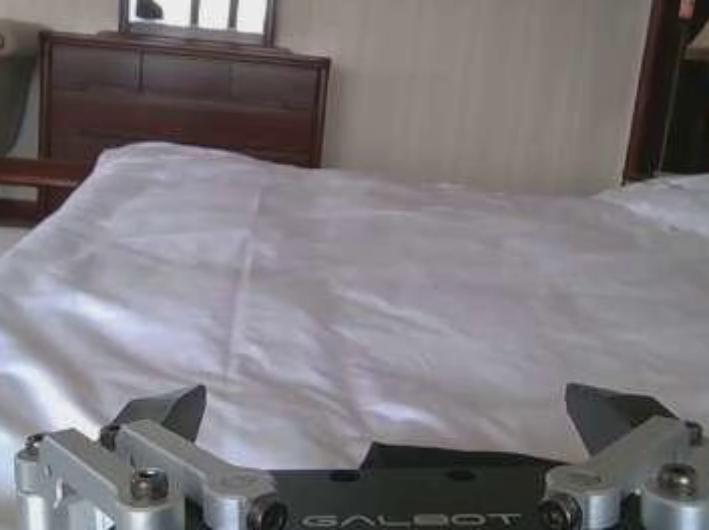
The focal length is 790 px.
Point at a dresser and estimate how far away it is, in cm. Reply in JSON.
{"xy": [115, 89], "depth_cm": 318.4}
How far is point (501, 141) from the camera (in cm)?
390.0
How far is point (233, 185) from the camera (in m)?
1.42
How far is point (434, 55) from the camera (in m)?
3.78
